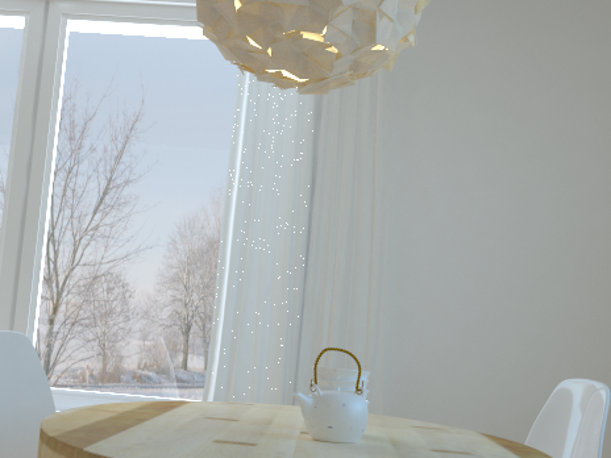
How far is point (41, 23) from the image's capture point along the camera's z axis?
5.46m

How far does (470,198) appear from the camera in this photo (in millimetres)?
5283

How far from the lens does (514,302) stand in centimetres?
523

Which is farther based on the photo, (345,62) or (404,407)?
(404,407)

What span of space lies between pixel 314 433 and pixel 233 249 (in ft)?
8.41

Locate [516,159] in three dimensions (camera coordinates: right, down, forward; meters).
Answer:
(0.95, -0.31, 5.29)

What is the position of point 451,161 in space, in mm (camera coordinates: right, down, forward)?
(655, -308, 5299)

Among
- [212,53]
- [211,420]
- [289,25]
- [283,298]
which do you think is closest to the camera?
[289,25]

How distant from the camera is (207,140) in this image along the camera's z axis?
5426mm

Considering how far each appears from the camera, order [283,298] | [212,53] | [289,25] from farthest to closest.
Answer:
[212,53], [283,298], [289,25]

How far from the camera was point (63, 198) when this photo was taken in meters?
5.41

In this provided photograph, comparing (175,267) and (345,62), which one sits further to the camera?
(175,267)

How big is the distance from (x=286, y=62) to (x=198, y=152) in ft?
8.40

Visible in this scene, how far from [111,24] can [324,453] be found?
3538 millimetres

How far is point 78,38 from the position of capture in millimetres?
5484

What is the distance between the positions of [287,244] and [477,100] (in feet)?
3.57

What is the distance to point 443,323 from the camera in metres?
5.23

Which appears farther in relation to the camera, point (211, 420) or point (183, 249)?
point (183, 249)

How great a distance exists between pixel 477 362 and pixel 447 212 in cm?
67

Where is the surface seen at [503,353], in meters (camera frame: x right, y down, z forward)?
(0.86, 0.54, 5.21)

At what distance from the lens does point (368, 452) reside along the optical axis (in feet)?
8.25

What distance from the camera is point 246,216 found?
5259mm

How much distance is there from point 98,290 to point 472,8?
2.16 m
